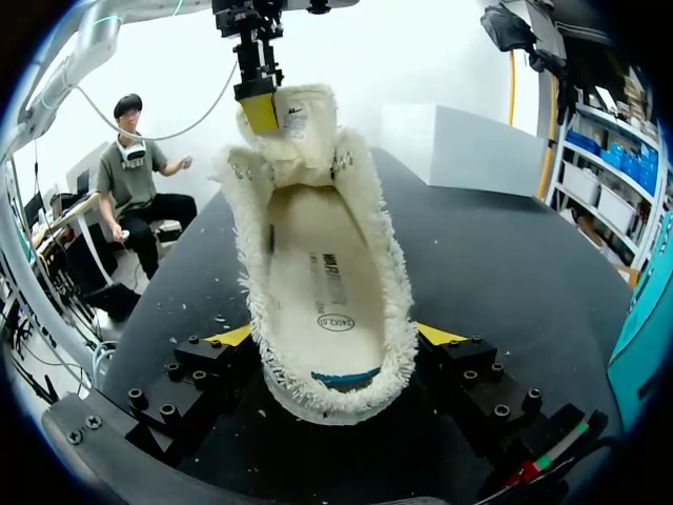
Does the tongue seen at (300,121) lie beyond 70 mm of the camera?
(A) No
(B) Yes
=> B
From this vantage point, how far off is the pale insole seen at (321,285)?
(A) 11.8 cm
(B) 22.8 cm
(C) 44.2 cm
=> A
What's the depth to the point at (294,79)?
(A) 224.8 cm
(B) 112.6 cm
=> B
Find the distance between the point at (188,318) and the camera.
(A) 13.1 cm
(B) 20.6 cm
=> A
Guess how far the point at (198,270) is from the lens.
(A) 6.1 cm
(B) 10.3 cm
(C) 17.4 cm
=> C
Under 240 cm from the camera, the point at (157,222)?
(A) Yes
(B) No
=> A
